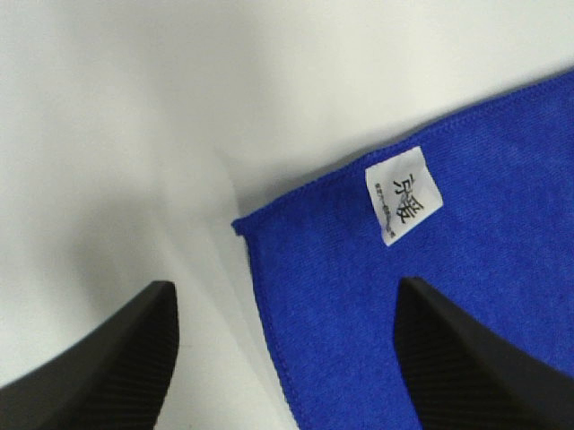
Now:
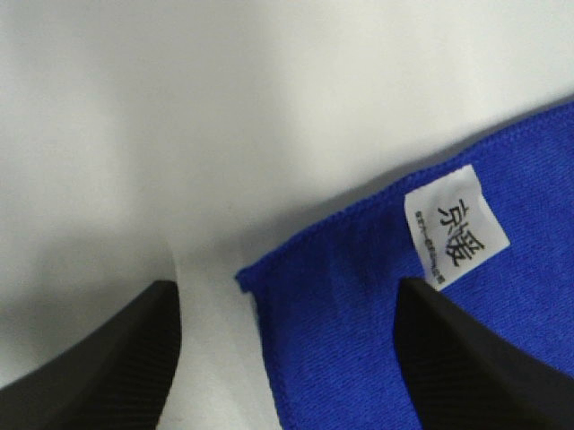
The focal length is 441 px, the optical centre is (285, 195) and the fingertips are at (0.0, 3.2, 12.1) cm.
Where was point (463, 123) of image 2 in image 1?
[413, 113]
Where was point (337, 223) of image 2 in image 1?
[311, 190]
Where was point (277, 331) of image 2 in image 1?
[265, 274]
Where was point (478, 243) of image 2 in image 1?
[419, 204]
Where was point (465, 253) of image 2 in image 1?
[409, 213]
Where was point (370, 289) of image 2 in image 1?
[339, 245]
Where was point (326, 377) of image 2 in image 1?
[305, 315]
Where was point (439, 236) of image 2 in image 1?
[393, 203]
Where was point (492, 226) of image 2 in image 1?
[434, 193]
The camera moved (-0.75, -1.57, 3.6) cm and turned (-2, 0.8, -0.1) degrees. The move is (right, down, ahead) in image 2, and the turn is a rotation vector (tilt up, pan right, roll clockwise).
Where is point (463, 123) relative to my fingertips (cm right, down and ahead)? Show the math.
Same point in image 1: (413, 113)
Lens distortion: small
Without the rotation = (413, 113) rotated by (2, -0.8, 0.1) degrees = (407, 98)
Parallax in x = 407 - 463 = -56 px
Pixels from centre = 407 - 285 = 122 px
Depth = (focal length * move right - pixels from centre * move ahead) / parallax = (441 * (-0.75) - 122 * 3.6) / (-56) = (-330.75 - 439.2) / (-56) = -769.95 / (-56) = 13.7 cm
Right of the camera = (x - centre x) * depth / focal length = (463 - 285) * 13.7 / 441 = 5.5 cm
Down from the camera = (y - centre y) * depth / focal length = (123 - 195) * 13.7 / 441 = -2.2 cm
From the fingertips = (right, down, depth) - fingertips = (5.5, -2.2, 13.7) - (0.0, 3.2, 12.1) = (5.5, -5.4, 1.6) cm
Would the fingertips close on that exact spot? no
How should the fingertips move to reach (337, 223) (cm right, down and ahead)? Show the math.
Same point in image 1: (311, 190)
Lens distortion: small
Without the rotation = (311, 190) rotated by (2, -0.8, 0.1) degrees = (305, 175)
Parallax in y = 175 - 223 = -48 px
Pixels from centre = 175 - 195 = -20 px
Depth = (focal length * move down - pixels from centre * move ahead) / parallax = (441 * (-1.57) - (-20) * 3.6) / (-48) = (-692.37 - (-72)) / (-48) = -620.37 / (-48) = 12.9 cm
Right of the camera = (x - centre x) * depth / focal length = (337 - 285) * 12.9 / 441 = 1.5 cm
Down from the camera = (y - centre y) * depth / focal length = (223 - 195) * 12.9 / 441 = 0.8 cm
From the fingertips = (right, down, depth) - fingertips = (1.5, 0.8, 12.9) - (0.0, 3.2, 12.1) = (1.5, -2.4, 0.8) cm
Would the fingertips close on that exact spot? no
